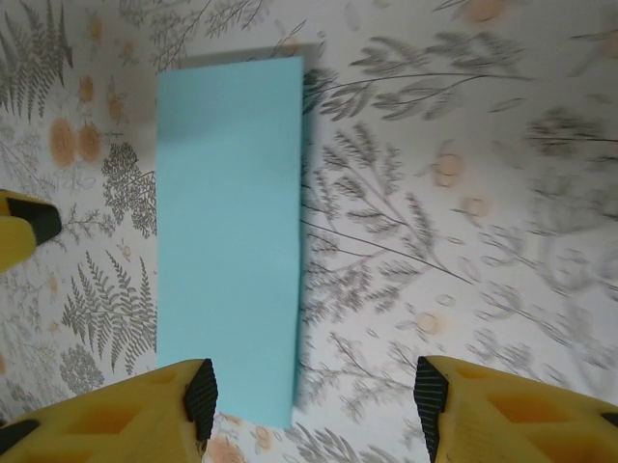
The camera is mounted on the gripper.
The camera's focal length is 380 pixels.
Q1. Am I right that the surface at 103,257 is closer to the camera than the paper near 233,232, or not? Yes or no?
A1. No

